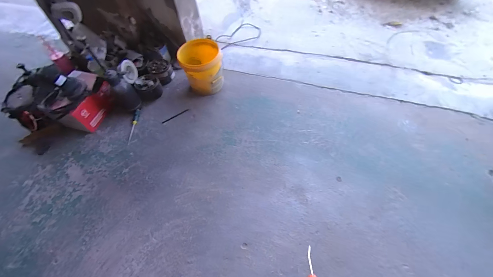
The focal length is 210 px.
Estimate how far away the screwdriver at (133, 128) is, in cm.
130.4
